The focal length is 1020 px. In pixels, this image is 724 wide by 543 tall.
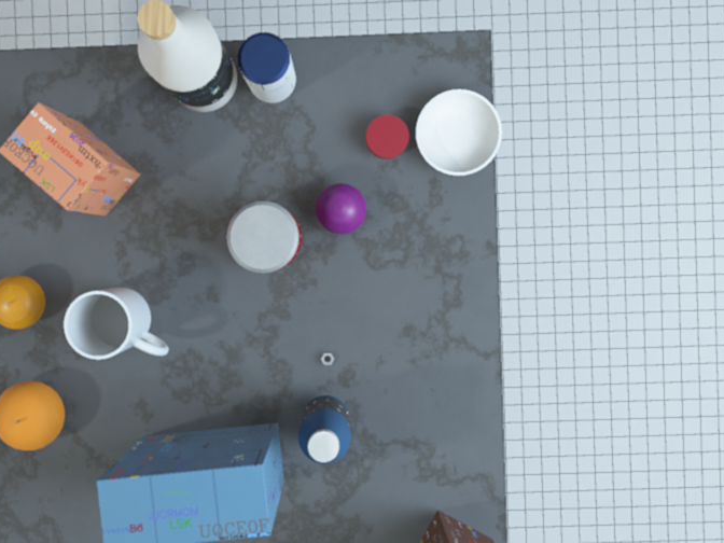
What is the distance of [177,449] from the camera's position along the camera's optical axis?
1.047 m

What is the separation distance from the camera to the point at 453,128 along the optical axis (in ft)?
3.770

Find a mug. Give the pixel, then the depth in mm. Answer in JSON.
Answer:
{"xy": [109, 324], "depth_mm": 1146}

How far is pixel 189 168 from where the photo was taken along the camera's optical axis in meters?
1.148

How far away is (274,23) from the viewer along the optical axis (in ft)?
6.060

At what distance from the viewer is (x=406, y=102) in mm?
1151

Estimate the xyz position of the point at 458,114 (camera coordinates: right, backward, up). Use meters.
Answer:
(0.108, -1.149, 0.176)

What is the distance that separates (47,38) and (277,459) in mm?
1086

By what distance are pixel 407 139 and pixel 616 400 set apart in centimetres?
93.5

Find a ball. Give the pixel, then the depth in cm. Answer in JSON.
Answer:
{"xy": [340, 208], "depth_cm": 109.6}

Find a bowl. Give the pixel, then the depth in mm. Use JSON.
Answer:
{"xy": [459, 131], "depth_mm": 1149}

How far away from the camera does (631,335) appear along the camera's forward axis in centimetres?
187.3

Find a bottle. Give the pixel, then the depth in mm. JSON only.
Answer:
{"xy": [324, 430], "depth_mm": 1001}

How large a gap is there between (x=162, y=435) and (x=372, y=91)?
0.457m

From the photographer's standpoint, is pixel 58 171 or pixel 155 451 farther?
pixel 155 451

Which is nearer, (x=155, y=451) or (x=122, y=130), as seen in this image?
(x=155, y=451)

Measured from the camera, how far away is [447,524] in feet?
3.651

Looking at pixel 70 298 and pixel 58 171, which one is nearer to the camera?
pixel 58 171

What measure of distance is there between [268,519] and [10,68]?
594mm

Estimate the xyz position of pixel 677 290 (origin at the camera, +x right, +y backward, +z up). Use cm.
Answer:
(57.1, -187.3, -3.4)

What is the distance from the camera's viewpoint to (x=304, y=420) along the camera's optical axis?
1.043 m
